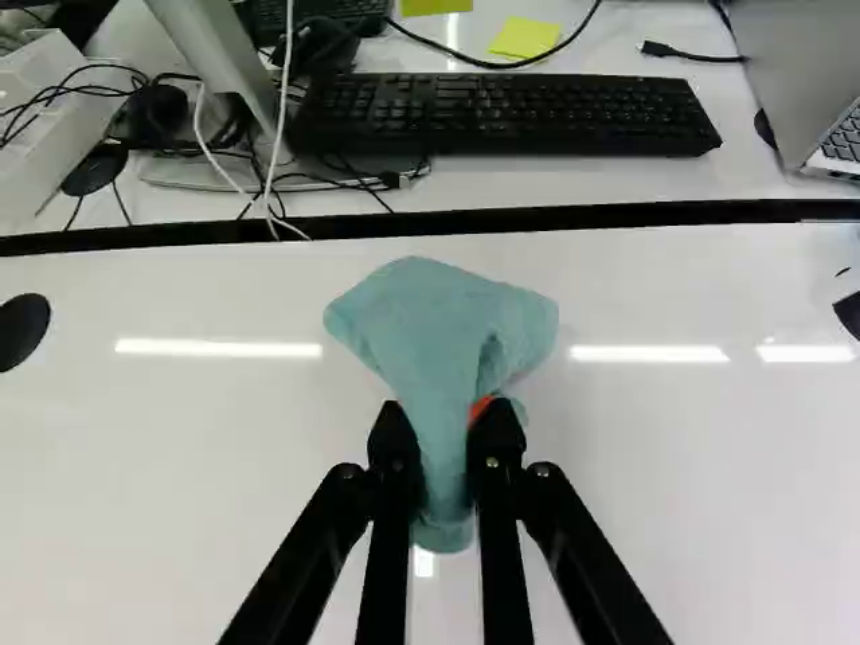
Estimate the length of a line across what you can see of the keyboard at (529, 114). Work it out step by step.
Physical span ~ 43.1 cm
Edges: (299, 112), (707, 116)
Span in the image = sqrt((707 - 299)**2 + (116 - 112)**2) = 408 px
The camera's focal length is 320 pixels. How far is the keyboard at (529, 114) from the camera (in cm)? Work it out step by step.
Depth = focal length * physical span / span in the image = 320 * 43.1 / 408 = 33.8 cm
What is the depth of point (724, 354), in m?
0.26
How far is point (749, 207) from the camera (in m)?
0.31
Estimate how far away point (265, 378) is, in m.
0.28
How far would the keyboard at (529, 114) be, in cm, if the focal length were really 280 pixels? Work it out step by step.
Depth = focal length * physical span / span in the image = 280 * 43.1 / 408 = 29.6 cm
